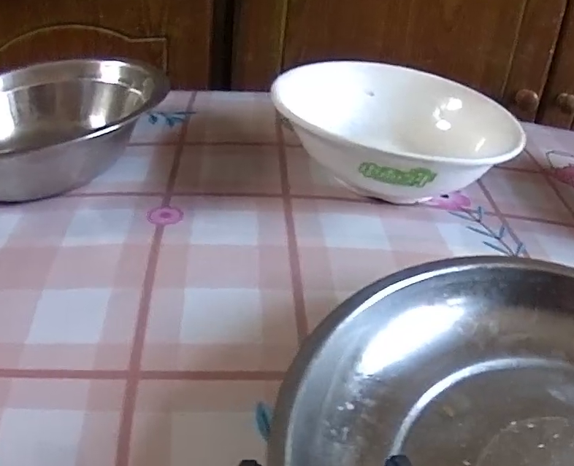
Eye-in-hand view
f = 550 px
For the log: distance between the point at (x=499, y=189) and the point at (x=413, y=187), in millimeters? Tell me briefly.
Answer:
My estimate is 105 mm.
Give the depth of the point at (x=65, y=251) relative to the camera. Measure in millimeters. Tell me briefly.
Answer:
The camera is 261 mm from the point at (x=65, y=251).
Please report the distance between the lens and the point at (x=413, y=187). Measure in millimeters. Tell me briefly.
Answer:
289 mm.
